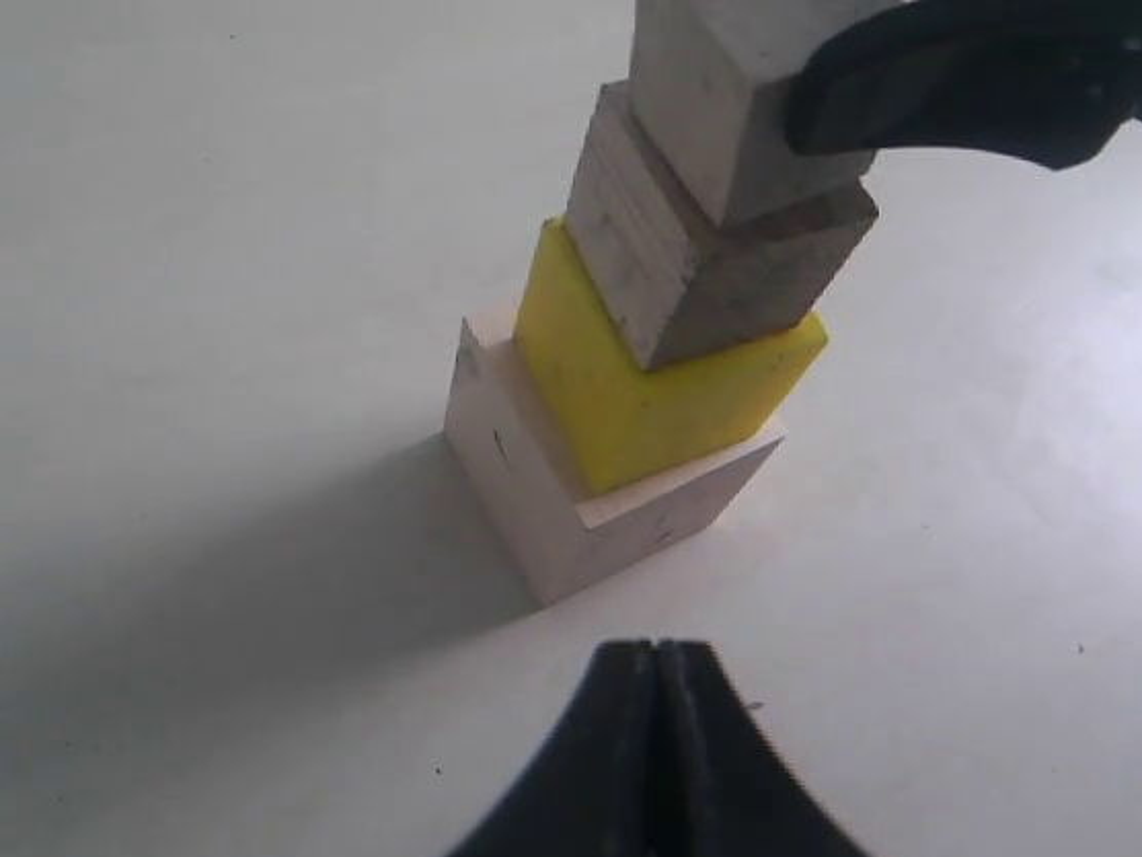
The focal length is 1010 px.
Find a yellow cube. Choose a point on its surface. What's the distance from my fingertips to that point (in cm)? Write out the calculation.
Where the fingertips would meet: pixel (667, 717), depth ≈ 12.0 cm
Yellow cube: pixel (631, 422), depth ≈ 26.2 cm
Forward = object depth - fingertip depth = 26.2 - 12.0 = 14.2 cm
Right of the fingertips ≈ -0.7 cm
Down from the fingertips ≈ -3.8 cm
Straight-line distance = sqrt(forward^2 + right^2 + down^2) = sqrt(14.2^2 + (-0.7)^2 + (-3.8)^2) = 14.7 cm
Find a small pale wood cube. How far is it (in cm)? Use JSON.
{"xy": [691, 288], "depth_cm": 22.3}
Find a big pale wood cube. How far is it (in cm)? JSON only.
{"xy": [713, 62], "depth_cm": 19.2}
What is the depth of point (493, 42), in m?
0.496
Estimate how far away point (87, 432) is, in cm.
35.6
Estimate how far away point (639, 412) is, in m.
0.256
